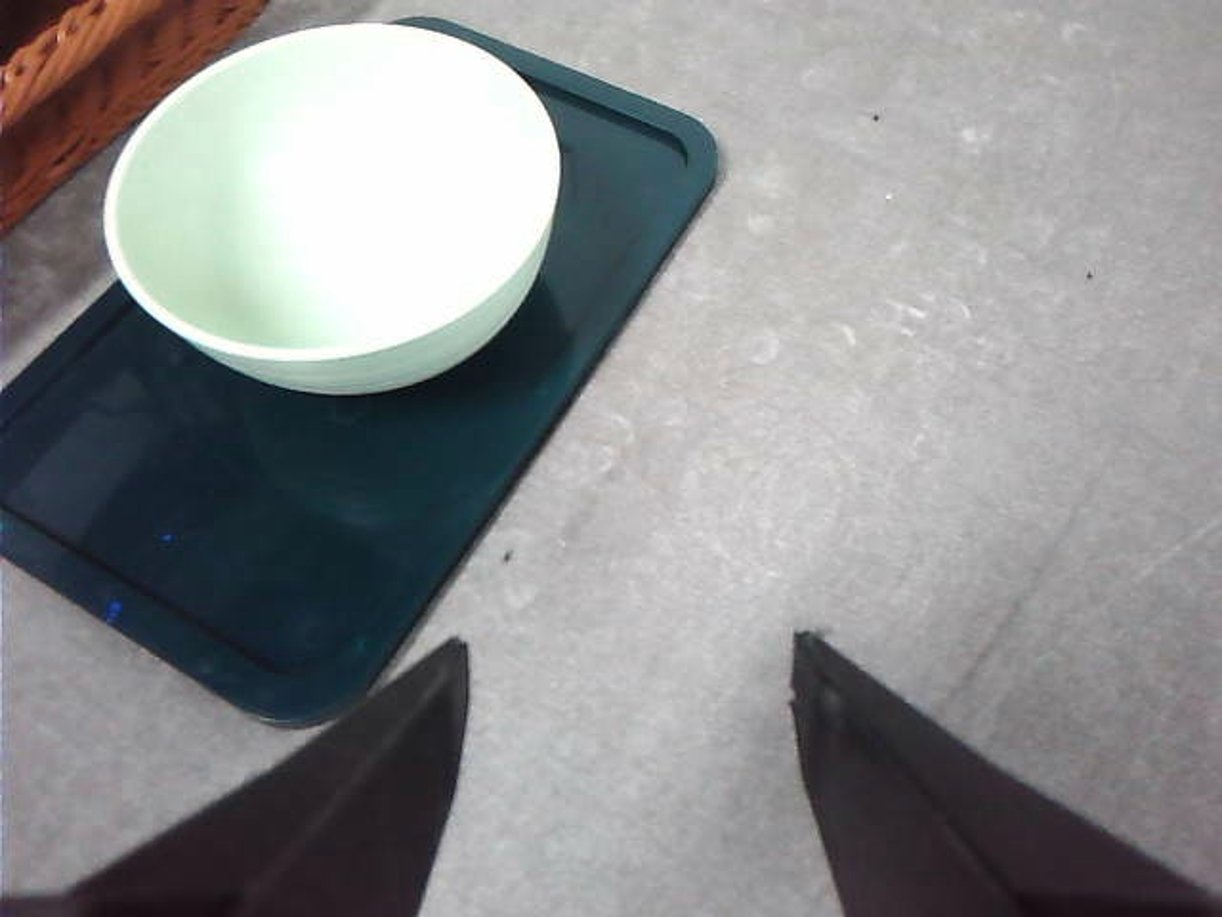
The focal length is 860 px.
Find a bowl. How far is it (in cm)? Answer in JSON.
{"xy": [333, 205], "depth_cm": 31.4}
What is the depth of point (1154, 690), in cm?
25.5
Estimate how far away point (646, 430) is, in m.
0.292
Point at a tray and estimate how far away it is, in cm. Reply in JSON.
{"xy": [264, 533], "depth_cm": 26.9}
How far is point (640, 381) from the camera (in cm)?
30.1
